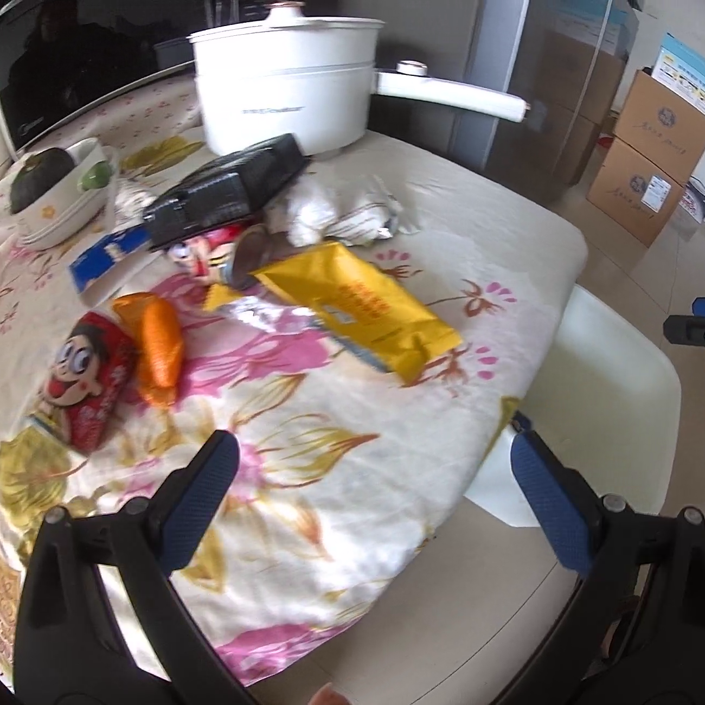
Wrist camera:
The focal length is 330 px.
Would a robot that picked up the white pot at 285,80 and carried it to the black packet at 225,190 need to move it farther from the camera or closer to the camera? closer
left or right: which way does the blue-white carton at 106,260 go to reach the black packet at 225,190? right
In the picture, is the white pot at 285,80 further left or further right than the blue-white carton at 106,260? right
